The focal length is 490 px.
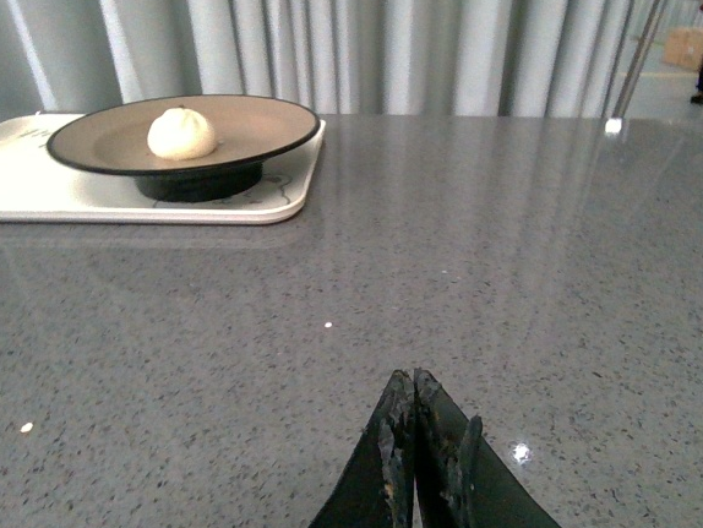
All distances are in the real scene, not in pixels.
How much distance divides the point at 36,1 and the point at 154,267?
0.51m

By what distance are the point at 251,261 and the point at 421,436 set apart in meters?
0.28

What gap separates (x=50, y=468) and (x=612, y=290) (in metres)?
0.32

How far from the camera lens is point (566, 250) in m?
0.35

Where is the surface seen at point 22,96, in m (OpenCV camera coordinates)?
(-0.481, -0.245, 0.721)

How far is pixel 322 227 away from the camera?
15.21 inches

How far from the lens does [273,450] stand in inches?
8.07

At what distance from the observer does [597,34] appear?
1.966ft

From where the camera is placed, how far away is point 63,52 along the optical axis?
2.145 ft

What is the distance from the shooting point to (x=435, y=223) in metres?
0.39

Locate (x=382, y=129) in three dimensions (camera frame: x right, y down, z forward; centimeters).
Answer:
(4.0, -17.1, 62.4)

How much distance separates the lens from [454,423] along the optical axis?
3.15 inches

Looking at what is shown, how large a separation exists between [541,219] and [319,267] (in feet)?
0.63

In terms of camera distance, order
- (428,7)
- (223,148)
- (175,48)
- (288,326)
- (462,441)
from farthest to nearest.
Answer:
(175,48) > (428,7) > (223,148) > (288,326) > (462,441)

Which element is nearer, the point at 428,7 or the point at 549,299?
the point at 549,299

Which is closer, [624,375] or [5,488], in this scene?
[5,488]

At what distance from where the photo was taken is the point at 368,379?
0.24 metres

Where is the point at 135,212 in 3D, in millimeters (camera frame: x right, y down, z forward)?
(-168, -40, 382)

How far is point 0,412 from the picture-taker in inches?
8.87

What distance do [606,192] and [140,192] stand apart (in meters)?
0.42

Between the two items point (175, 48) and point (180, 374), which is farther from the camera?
point (175, 48)

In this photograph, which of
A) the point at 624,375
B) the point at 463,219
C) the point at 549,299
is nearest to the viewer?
the point at 624,375

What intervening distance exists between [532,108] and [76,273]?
0.58 meters
